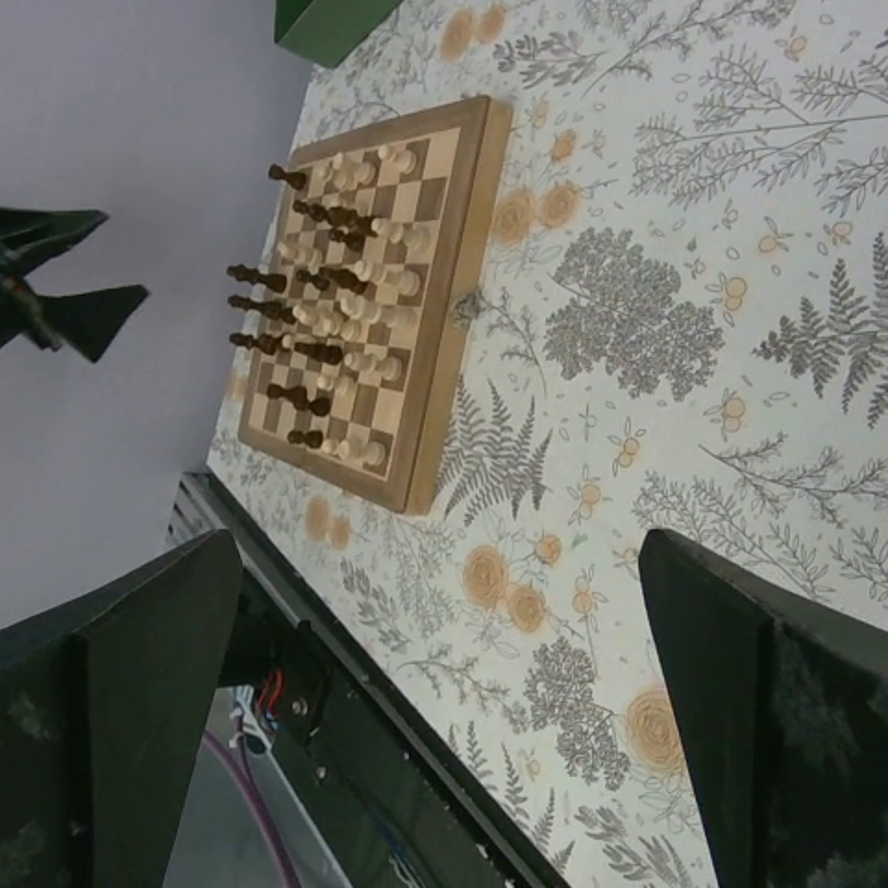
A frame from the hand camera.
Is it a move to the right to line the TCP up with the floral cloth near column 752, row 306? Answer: Yes
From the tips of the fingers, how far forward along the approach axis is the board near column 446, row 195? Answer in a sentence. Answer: I'd say 37.7 cm.
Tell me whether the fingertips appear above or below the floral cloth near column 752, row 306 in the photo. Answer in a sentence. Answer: The fingertips appear below the floral cloth near column 752, row 306 in the photo.
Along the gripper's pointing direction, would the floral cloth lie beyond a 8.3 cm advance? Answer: Yes
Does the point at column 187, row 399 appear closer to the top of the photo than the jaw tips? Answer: Yes.
